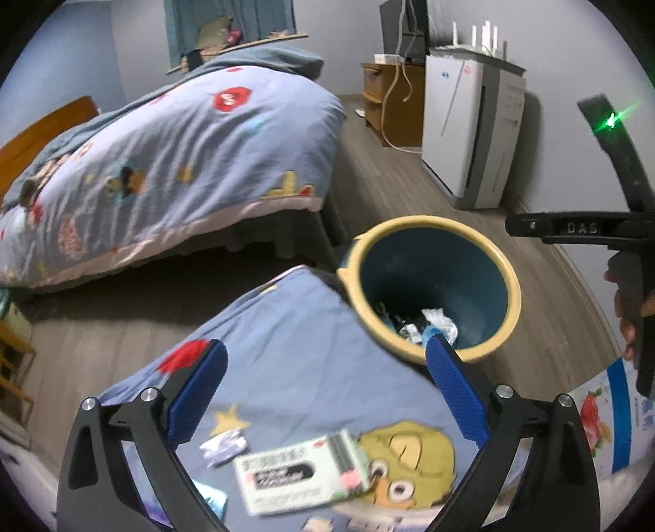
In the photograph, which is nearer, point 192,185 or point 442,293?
point 192,185

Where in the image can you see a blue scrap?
(211, 499)

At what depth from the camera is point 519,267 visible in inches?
25.34

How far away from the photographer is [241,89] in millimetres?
379

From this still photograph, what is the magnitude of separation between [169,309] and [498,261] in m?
0.818

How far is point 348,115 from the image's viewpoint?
1.862 meters

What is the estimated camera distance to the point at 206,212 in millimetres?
406

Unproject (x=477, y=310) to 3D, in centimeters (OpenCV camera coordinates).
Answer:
(27.7, 7.5, 40.6)

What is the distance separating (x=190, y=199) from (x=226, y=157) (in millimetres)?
117

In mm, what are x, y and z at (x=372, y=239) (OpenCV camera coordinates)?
(68, -48, 382)

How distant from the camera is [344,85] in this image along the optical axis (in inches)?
90.37

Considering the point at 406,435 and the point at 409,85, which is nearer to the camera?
the point at 406,435

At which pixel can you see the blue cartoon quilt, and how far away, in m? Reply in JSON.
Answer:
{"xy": [295, 352], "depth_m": 0.298}

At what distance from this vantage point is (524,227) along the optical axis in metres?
0.147

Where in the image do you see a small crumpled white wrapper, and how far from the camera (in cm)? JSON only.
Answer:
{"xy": [223, 446], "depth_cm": 21.6}

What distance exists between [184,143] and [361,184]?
0.757 m

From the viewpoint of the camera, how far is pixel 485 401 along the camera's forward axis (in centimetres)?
6.2

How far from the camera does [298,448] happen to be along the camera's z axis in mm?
206

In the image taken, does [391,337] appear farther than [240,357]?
No

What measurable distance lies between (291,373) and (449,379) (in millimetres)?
229
